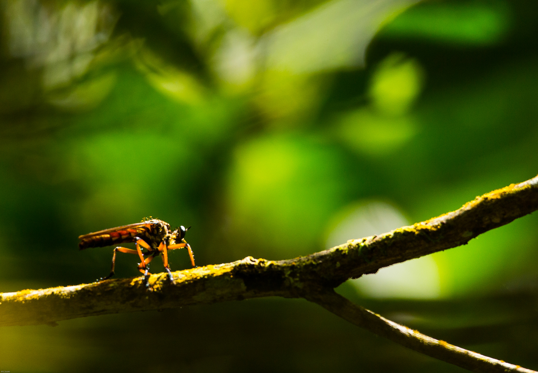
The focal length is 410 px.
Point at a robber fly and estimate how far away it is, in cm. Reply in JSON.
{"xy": [144, 239], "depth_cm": 7.2}
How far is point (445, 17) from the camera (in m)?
0.10
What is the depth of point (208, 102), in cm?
10.3
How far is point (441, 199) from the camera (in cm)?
9.6
